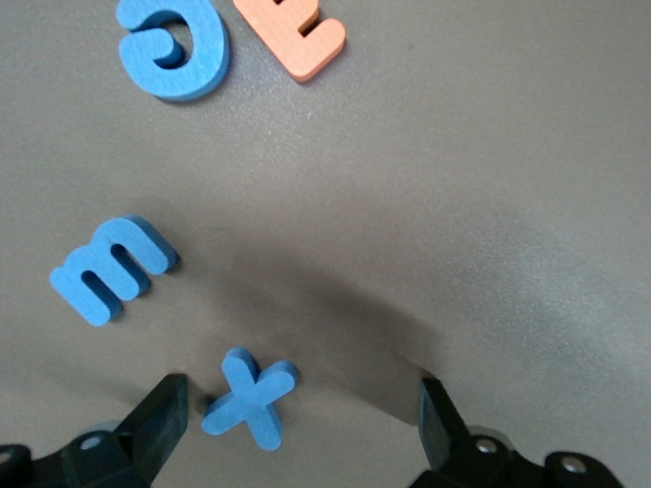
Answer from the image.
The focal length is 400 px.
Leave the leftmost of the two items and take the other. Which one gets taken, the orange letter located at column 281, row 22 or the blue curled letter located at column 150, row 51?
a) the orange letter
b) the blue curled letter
a)
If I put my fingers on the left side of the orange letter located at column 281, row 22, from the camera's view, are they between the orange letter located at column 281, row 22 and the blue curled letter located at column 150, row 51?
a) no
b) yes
b)
